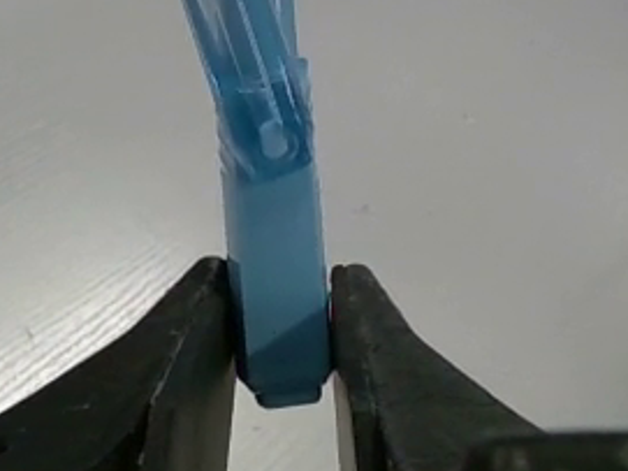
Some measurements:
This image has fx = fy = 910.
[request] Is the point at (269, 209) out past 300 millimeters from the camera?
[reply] Nope
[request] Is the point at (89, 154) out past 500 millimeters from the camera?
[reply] Nope
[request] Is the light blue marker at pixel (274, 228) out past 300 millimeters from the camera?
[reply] Nope
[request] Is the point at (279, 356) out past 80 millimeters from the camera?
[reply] Yep
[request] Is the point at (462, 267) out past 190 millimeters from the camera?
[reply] Yep
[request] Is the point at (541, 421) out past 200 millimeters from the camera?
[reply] Yep
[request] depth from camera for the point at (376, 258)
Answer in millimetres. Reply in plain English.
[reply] About 428 millimeters from the camera.
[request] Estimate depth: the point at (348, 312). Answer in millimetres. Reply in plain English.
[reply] The point at (348, 312) sits about 118 millimeters away.
